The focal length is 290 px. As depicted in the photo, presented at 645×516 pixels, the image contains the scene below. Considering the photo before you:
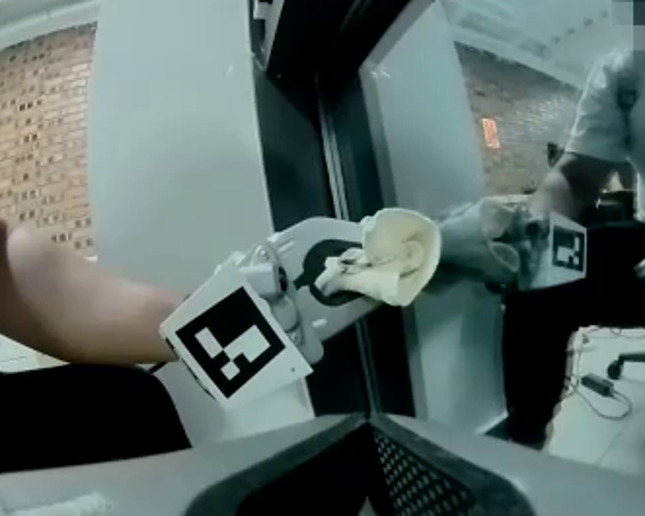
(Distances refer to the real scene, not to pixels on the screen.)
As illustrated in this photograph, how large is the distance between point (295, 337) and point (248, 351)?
0.04 meters

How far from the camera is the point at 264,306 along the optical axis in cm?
18.6

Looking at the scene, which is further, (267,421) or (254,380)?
(267,421)

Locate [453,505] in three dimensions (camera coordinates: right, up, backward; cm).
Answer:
(3.0, -6.2, -5.5)

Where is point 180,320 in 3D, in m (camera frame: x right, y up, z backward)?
(-0.081, -0.035, -0.160)

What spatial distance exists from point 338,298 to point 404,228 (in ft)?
0.26

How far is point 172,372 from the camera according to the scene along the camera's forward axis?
1.439 ft

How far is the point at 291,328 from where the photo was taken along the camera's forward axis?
0.670ft

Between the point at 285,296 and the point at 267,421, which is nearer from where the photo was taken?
the point at 285,296

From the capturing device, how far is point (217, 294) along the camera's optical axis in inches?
6.82

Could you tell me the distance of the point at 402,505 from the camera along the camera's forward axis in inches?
3.02

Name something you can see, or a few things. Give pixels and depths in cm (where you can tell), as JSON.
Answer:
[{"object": "pane", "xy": [624, 41]}, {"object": "cloth", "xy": [390, 254], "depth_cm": 22.1}]

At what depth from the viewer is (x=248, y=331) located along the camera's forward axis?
17.7 centimetres

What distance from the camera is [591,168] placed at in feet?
1.24

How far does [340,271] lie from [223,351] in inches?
4.43

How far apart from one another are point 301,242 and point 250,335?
83 mm

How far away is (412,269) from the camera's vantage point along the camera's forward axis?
21.3 cm
